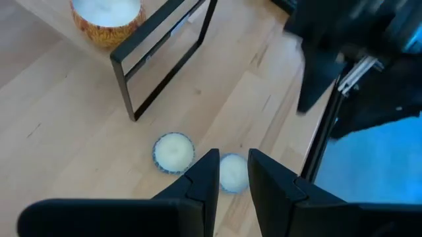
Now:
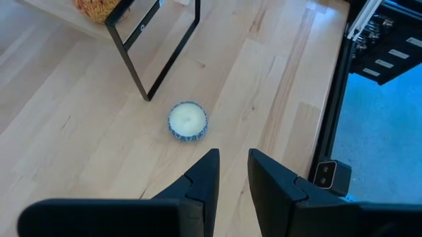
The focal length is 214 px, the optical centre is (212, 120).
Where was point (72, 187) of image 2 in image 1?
hidden
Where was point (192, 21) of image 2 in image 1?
[195, 41]
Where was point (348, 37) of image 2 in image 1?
[338, 89]
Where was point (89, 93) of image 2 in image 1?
[68, 101]
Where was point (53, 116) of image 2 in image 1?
[19, 121]
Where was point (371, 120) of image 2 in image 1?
[335, 151]
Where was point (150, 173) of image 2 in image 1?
hidden
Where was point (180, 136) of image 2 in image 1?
[163, 169]
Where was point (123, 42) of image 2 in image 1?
[125, 74]
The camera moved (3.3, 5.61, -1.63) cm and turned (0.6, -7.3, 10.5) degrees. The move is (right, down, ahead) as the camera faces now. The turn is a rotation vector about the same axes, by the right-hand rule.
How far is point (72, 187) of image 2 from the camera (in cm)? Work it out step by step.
Same point in image 1: hidden, so can't triangulate
Estimated depth ≈ 31.1 cm
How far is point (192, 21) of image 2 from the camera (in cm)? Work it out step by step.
Same point in image 1: (195, 41)
Lens distortion: small
With the camera's turn undone = (195, 41) rotated by (-0.6, 7.3, -10.5) degrees = (208, 46)
Parallax in y = 46 − 21 = 25 px
Pixels from centre = 46 − 120 = -74 px
Depth = (focal length × move down − pixels from centre × move ahead) ÷ parallax = (214 × 5.61 − (-74) × (-1.63)) ÷ 25 = (1200.54 − 120.62) ÷ 25 = 1079.92 ÷ 25 = 43.2 cm
